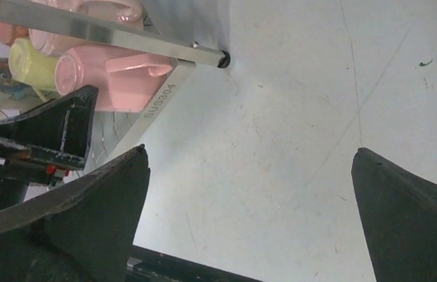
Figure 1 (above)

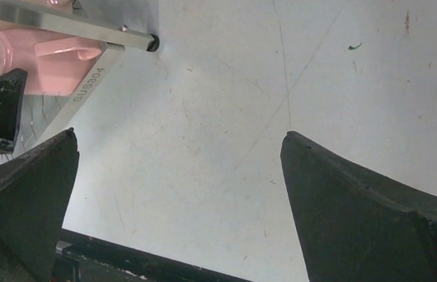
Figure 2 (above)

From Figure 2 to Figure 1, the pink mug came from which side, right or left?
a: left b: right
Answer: a
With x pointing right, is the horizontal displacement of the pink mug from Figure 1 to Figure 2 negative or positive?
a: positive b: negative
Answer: b
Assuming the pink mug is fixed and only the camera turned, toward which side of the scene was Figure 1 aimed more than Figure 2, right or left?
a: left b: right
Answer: a
